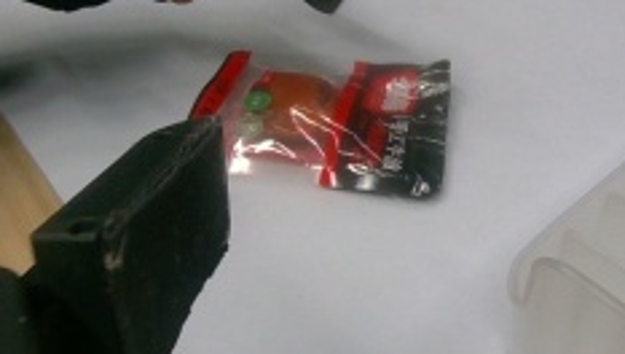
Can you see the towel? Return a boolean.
False
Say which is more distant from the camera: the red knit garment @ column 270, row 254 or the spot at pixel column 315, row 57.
No red knit garment visible.
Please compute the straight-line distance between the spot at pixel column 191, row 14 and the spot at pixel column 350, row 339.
33.7cm.
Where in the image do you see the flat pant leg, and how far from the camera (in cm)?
Not in view.
